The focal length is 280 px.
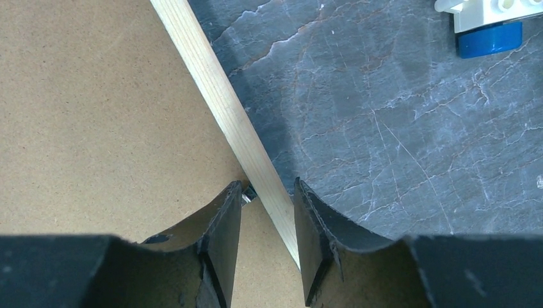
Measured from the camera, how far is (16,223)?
15.1cm

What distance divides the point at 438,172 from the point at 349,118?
0.236ft

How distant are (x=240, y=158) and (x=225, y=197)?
0.045 meters

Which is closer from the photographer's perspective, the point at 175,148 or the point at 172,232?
the point at 172,232

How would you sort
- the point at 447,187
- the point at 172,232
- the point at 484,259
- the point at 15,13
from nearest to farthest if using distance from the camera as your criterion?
the point at 484,259 < the point at 172,232 < the point at 15,13 < the point at 447,187

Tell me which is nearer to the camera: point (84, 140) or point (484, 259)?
point (484, 259)

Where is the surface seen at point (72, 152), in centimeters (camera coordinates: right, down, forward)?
(-10.6, -0.1, 14.7)

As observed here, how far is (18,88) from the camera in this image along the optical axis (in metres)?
0.137

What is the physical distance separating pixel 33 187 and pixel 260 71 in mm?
138

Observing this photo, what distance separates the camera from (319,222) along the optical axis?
0.087 m

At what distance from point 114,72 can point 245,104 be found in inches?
2.71

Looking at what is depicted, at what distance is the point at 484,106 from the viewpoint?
0.174 m

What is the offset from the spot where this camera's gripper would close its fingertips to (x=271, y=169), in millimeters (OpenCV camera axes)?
(2, -8, 9)

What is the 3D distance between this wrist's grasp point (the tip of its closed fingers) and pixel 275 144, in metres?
0.026

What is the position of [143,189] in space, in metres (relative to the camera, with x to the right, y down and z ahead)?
(-0.071, 0.020, 0.156)

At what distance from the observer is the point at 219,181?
6.32 inches

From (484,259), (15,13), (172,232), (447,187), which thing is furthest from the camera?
(447,187)

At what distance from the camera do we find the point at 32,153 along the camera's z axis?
145 millimetres

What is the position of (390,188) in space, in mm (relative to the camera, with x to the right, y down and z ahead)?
(78, 21, 177)

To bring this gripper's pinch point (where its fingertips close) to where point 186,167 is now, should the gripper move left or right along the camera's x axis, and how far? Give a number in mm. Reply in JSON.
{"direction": "left", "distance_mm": 46}

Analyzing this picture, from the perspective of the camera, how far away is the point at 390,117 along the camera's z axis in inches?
6.58

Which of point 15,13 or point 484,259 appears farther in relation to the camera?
point 15,13

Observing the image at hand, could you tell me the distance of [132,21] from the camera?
13.7 centimetres

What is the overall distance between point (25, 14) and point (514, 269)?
0.192m

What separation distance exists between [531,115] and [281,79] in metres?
0.167

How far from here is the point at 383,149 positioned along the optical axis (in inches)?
6.73

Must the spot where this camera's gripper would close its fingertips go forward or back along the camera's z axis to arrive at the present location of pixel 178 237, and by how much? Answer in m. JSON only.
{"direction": "back", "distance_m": 0.075}
